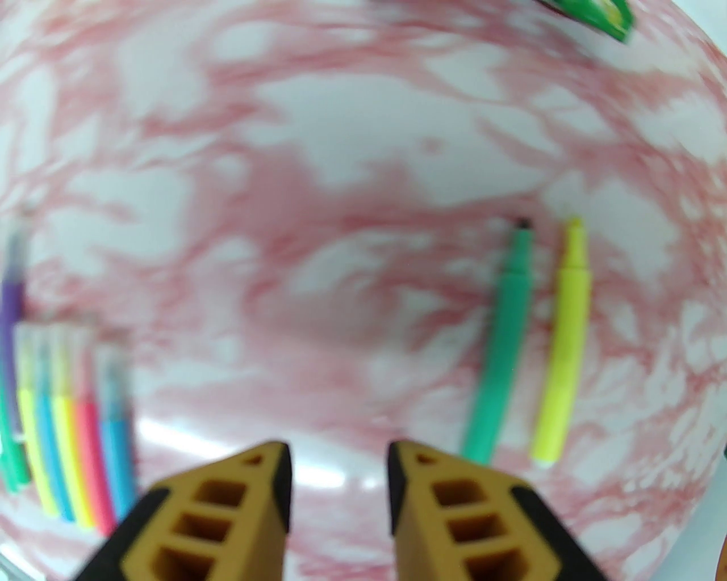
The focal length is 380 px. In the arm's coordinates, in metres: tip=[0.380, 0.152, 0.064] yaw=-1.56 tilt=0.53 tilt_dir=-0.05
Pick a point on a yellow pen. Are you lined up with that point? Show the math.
Yellow pen: at (563, 347)
Going straight down, the gripper lands at: (341, 398)
Error right in the picture ≈ 0.097 m
Error up in the picture ≈ 0.018 m
Picture right, in the arm's axes = (cos(yaw), sin(yaw)) = (cos(-1.56), sin(-1.56)) = (0.011, -1.000)
Picture up, in the arm's axes = (-sin(yaw), cos(yaw)) = (1.000, 0.011)
Move = error right × picture right + error up × picture up = 0.097 × (0.011, -1.000) + 0.018 × (1.000, 0.011) = (0.019, -0.097) m
Goal = tip + move = (0.380, 0.152) + (0.019, -0.097) = (0.399, 0.055) m
Distance to move = √(0.019² + (-0.097)²) = 0.099 m
Lined up (within 0.02 m)? 0.099 ≥ 0.02, so no
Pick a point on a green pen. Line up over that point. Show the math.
Green pen: at (502, 340)
Going straight down, the gripper lands at: (341, 398)
Error right in the picture ≈ 0.066 m
Error up in the picture ≈ 0.023 m
Picture right, in the arm's axes = (cos(yaw), sin(yaw)) = (cos(-1.56), sin(-1.56)) = (0.011, -1.000)
Picture up, in the arm's axes = (-sin(yaw), cos(yaw)) = (1.000, 0.011)
Move = error right × picture right + error up × picture up = 0.066 × (0.011, -1.000) + 0.023 × (1.000, 0.011) = (0.024, -0.066) m
Goal = tip + move = (0.380, 0.152) + (0.024, -0.066) = (0.404, 0.086) m
Distance to move = √(0.024² + (-0.066)²) = 0.070 m
Lined up already (within 0.02 m)? 0.070 ≥ 0.02, so no
